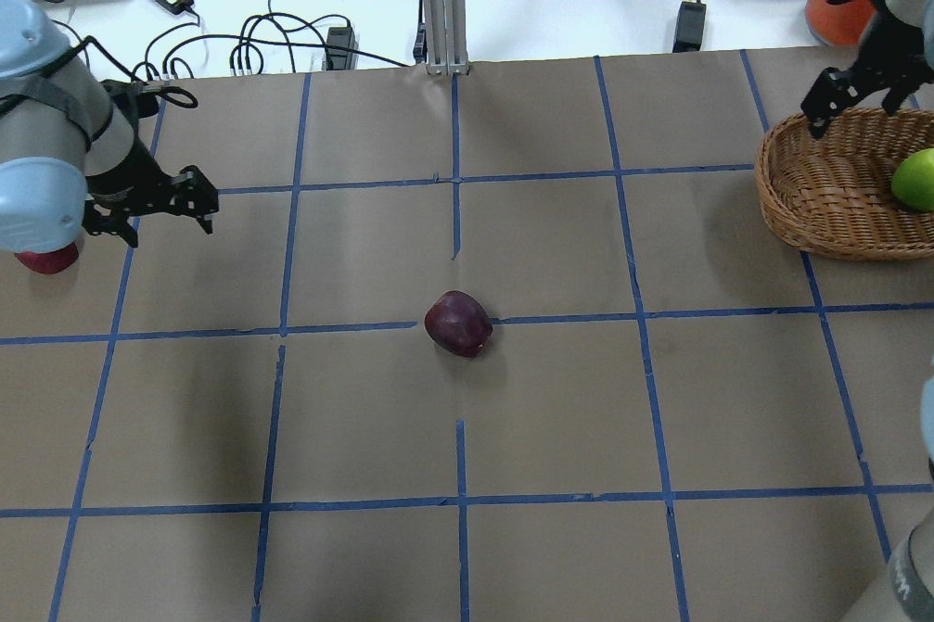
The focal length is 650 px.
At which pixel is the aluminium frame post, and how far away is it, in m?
(446, 49), 1.022 m
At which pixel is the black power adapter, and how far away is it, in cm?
(690, 22), 115.8 cm
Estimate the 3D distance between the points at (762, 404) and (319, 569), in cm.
58.1
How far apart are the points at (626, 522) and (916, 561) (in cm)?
44.3
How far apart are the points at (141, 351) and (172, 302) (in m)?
0.08
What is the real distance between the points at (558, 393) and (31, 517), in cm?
67.7
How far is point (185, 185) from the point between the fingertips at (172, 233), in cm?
10.6
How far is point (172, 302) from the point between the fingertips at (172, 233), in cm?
16.1
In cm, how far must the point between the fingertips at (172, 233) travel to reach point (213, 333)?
16.3
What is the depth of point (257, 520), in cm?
78.8
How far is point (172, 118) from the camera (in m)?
1.07
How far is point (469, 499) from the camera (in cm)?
78.8
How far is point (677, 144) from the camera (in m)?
0.99
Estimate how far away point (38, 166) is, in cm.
48.0
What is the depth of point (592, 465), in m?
0.80
